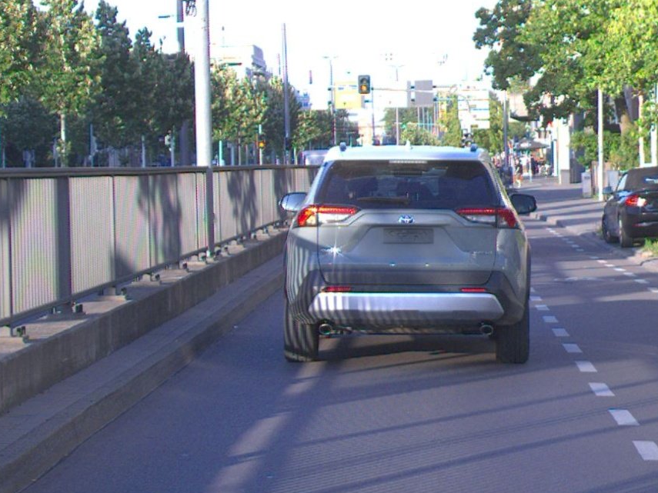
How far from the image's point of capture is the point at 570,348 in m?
21.7

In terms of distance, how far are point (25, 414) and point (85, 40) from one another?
55172 millimetres

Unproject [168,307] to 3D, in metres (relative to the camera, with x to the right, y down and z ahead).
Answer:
(-1.26, 0.48, 20.85)

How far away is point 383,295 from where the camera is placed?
1870cm

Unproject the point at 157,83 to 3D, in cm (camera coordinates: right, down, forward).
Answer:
(-508, -481, 7862)

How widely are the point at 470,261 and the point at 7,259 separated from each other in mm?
4868

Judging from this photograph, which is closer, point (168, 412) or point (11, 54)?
point (168, 412)

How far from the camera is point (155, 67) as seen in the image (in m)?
78.9

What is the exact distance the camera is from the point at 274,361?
782 inches

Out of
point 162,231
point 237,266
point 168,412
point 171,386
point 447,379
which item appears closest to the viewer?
point 168,412

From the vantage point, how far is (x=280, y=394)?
1747 centimetres

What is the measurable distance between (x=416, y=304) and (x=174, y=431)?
399cm

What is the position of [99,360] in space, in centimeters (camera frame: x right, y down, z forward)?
(-147, 72, 1710)

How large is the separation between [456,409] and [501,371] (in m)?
3.10

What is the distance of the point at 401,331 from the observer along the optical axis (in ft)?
61.8

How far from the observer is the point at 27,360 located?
1439cm

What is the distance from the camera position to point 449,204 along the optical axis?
18746 millimetres

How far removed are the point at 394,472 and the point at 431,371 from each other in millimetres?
6393

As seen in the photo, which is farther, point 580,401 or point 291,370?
point 291,370

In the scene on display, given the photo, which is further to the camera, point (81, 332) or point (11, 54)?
point (11, 54)

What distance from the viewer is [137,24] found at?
259 feet

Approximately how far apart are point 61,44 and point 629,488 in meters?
48.1

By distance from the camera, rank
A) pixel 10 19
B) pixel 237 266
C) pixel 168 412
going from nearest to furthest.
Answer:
1. pixel 168 412
2. pixel 237 266
3. pixel 10 19
